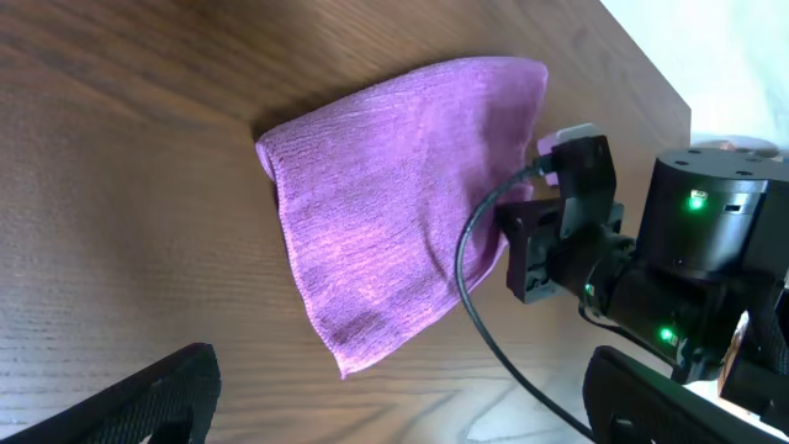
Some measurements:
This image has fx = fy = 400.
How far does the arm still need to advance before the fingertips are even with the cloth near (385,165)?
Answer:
roughly 9.0 inches
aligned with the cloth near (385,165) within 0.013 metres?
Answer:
nope
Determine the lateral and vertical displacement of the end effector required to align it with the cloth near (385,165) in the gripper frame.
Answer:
0.4 inches left, 1.0 inches down
